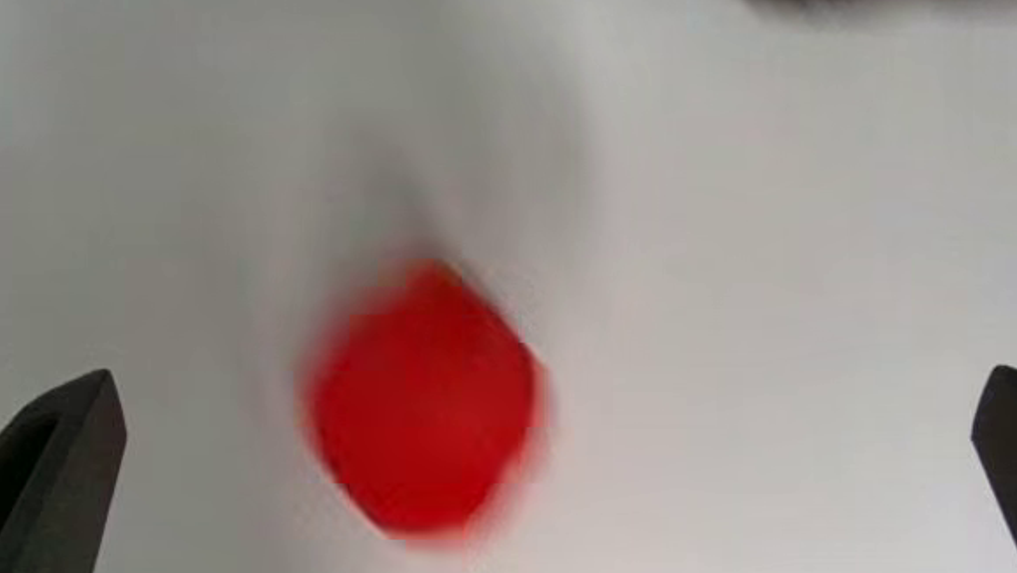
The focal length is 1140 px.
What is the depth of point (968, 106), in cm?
24.9
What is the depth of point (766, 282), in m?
0.241
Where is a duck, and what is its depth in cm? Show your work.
Position in the image: (422, 399)
Opposite edges: (343, 309), (503, 498)
Size in pixels = √((503 − 343)² + (498 − 309)²) = 248 px
Physical size ≈ 4.4 cm
Depth = focal length × physical size / size in pixels = 1140 × 4.4 / 248 = 20.2 cm
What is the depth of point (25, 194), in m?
0.220
